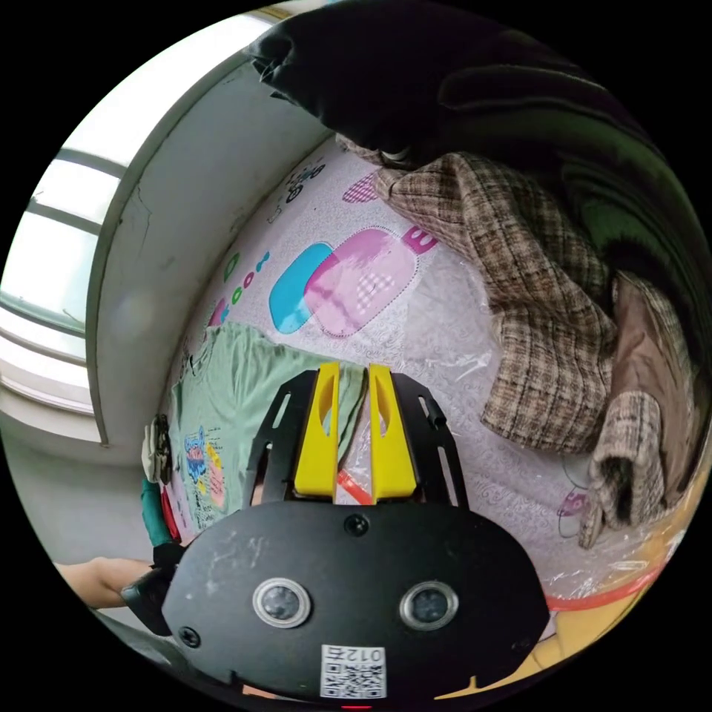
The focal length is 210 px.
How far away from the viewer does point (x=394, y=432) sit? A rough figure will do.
3 in
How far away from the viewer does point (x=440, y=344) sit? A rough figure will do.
7 in
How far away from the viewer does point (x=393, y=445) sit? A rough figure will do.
3 in
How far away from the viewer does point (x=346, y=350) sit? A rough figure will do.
9 in
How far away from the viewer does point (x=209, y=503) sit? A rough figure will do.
15 in
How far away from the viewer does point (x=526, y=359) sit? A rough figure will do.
4 in
